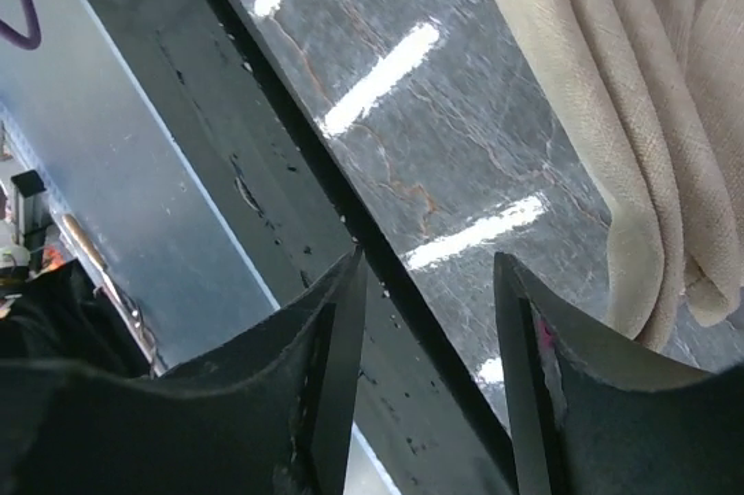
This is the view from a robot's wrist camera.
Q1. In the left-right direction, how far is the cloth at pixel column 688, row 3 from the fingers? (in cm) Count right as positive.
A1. 7

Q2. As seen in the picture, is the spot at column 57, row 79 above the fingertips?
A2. yes

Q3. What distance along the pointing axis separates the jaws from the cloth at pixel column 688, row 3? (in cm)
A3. 4

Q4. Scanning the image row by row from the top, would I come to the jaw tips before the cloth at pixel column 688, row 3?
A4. no

